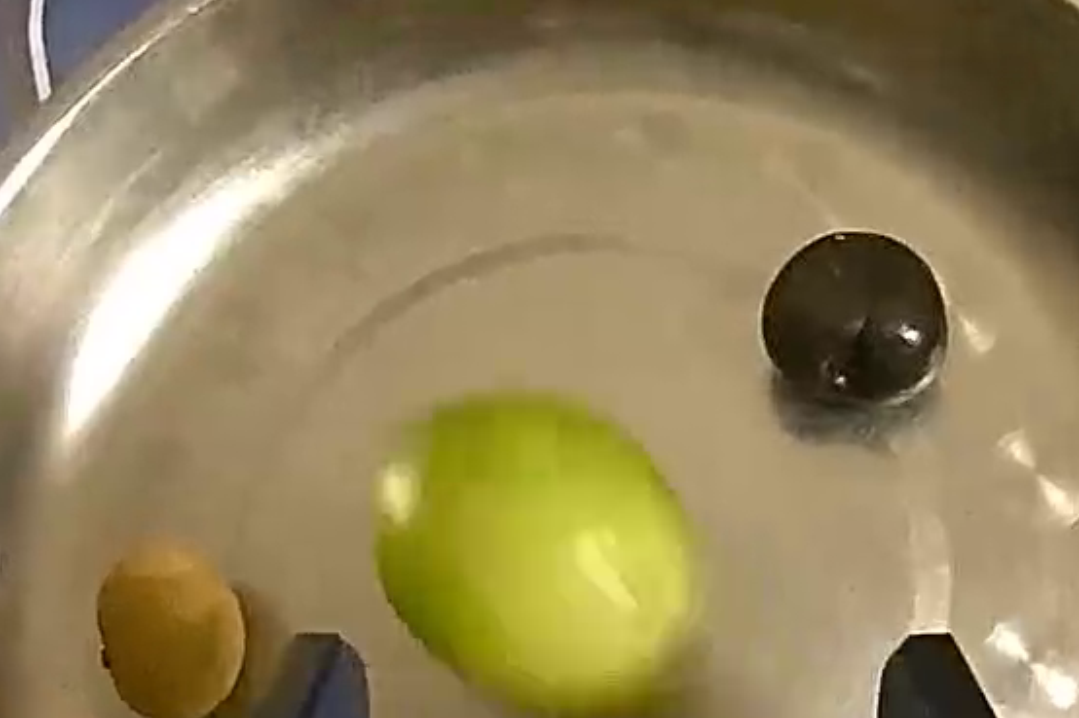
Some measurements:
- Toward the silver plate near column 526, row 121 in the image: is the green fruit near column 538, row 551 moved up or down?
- Up
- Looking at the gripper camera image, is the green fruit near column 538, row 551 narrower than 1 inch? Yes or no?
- No
